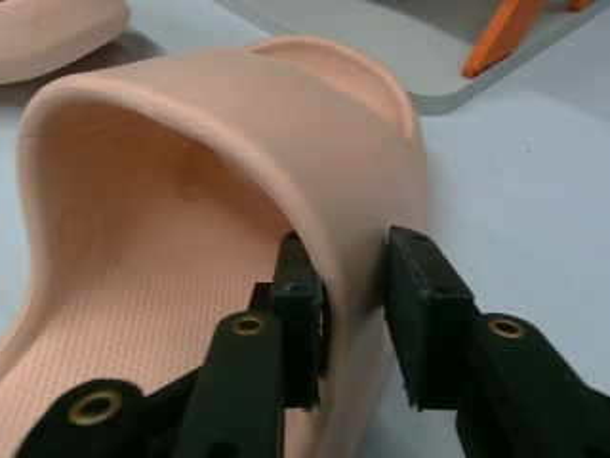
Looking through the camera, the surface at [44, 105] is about 9.4 centimeters away.
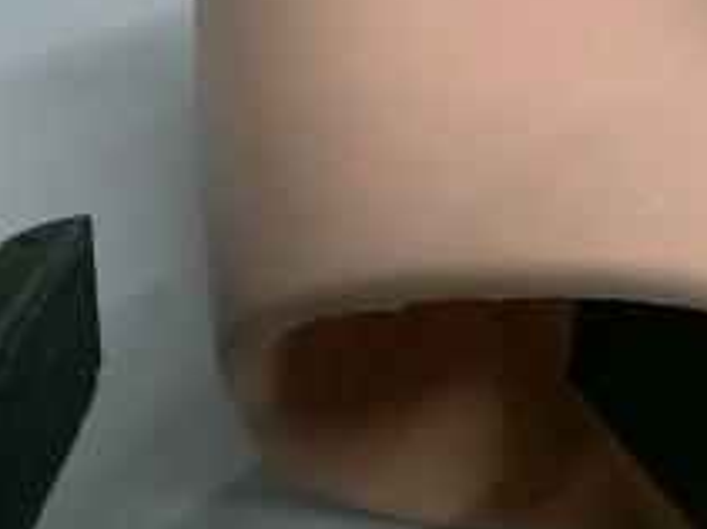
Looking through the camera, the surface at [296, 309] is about 7.0 centimeters away.
